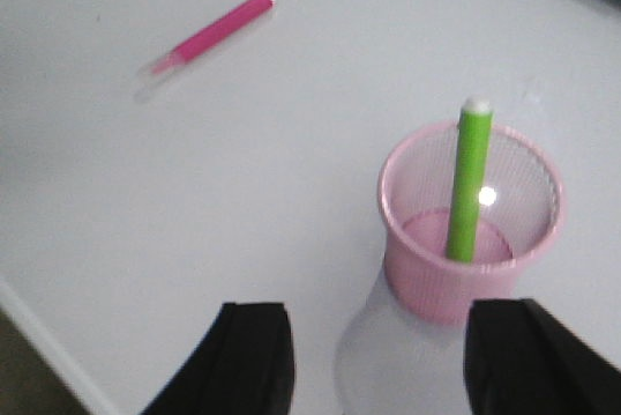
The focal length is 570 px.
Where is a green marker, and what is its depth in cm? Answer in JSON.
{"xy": [476, 119], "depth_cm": 26.9}
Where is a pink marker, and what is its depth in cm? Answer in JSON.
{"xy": [157, 71], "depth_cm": 44.7}
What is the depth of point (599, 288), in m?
0.352
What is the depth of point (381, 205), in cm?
26.9
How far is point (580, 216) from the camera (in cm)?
37.7
